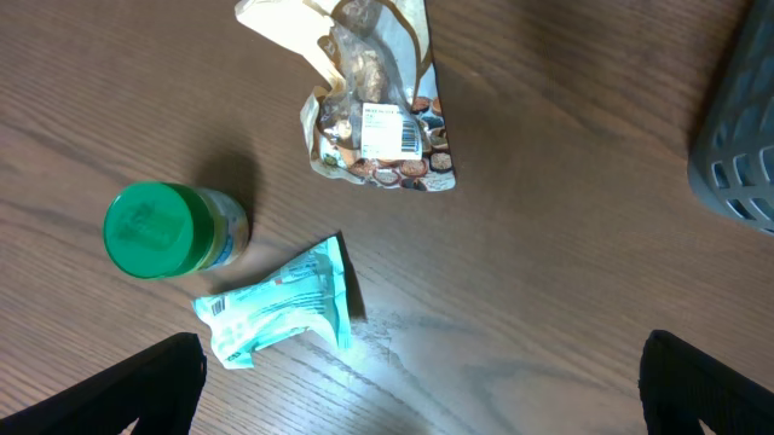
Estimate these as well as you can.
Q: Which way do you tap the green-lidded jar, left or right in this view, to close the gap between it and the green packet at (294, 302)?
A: right
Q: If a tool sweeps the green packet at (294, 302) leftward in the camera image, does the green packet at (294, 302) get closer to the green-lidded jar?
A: yes
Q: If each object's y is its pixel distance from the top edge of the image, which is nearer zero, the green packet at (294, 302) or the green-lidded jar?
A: the green-lidded jar
